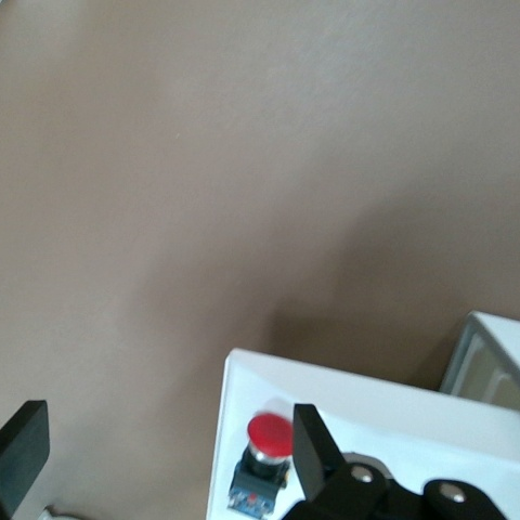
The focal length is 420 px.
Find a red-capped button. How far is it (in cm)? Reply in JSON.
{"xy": [270, 432], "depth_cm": 31.1}
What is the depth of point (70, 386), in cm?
55.4
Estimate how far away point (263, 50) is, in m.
0.379
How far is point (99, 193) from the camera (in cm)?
46.2
